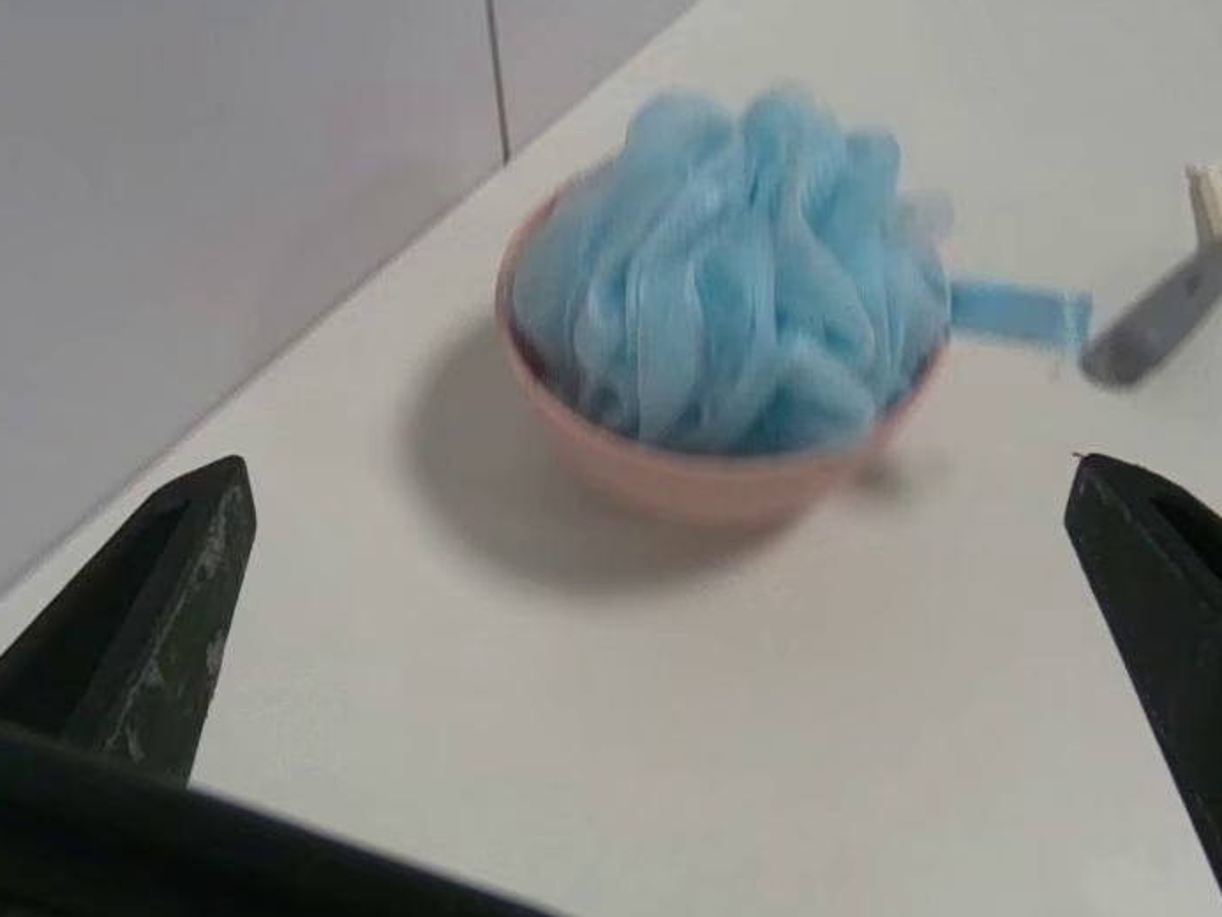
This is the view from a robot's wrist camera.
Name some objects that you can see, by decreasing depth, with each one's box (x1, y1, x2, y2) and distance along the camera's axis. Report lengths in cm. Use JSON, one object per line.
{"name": "pink bowl", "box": [496, 196, 945, 527], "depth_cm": 35.4}
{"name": "blue mesh bath sponge", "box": [511, 90, 950, 455], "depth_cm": 33.8}

